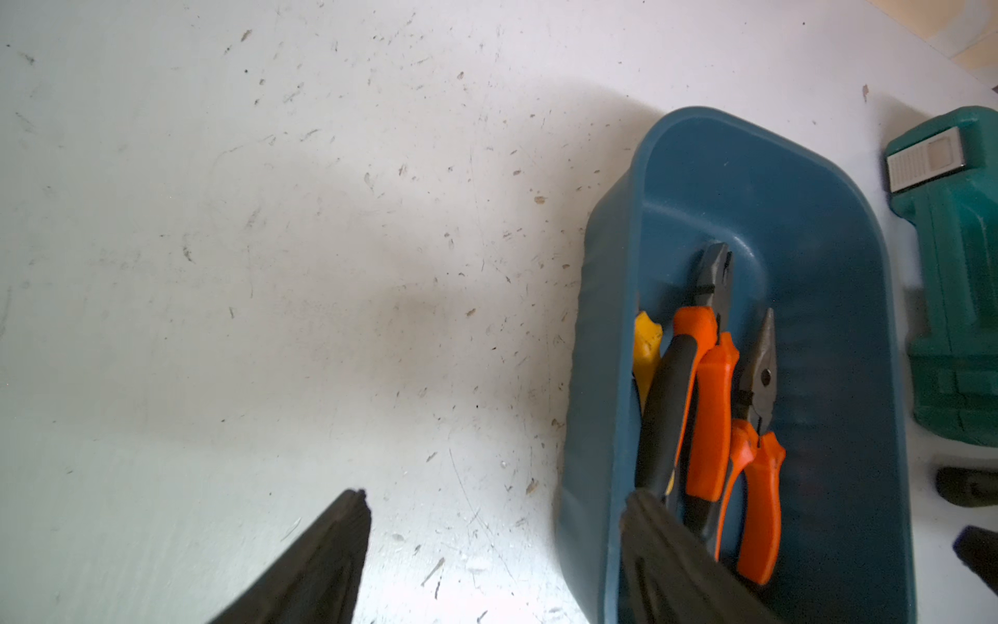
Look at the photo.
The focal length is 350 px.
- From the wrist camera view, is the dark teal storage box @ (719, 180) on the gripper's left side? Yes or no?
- no
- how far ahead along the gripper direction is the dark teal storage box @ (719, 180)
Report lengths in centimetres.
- 15.3 centimetres
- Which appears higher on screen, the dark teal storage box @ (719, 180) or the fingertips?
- the dark teal storage box @ (719, 180)
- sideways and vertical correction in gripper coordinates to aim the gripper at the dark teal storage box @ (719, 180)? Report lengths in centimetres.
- right 13.1 centimetres; up 5.9 centimetres
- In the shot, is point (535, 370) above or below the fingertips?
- above
